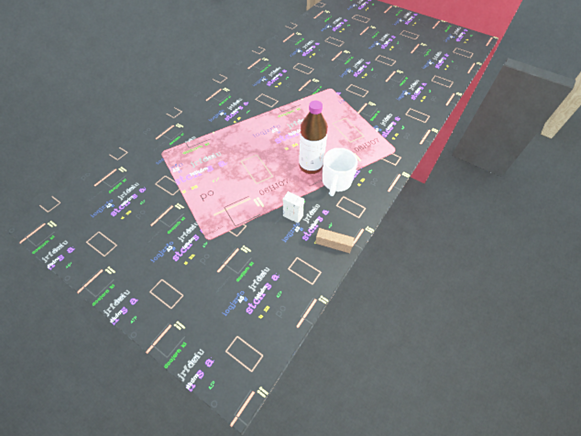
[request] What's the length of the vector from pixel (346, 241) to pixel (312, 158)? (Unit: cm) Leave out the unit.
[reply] 23
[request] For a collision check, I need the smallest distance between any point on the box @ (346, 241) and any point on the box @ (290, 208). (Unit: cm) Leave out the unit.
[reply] 6
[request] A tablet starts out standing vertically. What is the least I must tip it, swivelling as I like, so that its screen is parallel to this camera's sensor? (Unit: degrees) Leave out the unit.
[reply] 57
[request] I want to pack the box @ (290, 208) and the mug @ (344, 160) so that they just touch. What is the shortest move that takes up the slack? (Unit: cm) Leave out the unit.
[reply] 7
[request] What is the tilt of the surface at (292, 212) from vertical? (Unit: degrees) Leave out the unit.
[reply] 0
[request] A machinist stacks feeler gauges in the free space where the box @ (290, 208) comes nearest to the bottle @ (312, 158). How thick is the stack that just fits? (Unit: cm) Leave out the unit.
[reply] 12
